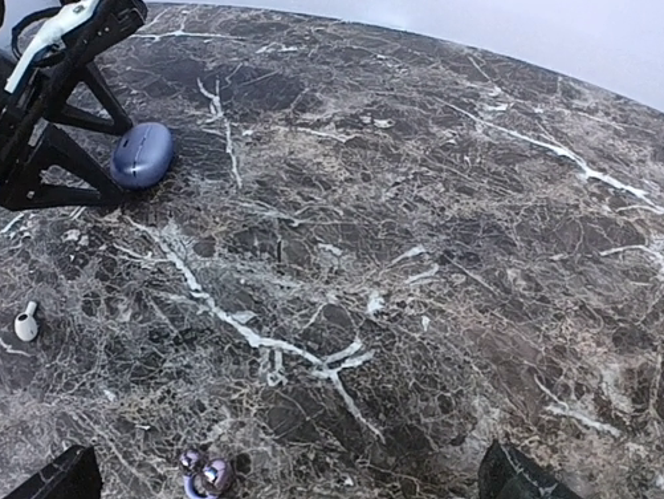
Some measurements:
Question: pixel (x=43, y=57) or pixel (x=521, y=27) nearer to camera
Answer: Pixel (x=43, y=57).

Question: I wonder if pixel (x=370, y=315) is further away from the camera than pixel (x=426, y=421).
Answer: Yep.

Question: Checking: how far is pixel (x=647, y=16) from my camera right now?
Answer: ~33.5 centimetres.

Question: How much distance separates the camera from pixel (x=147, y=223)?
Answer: ~30.0 centimetres.

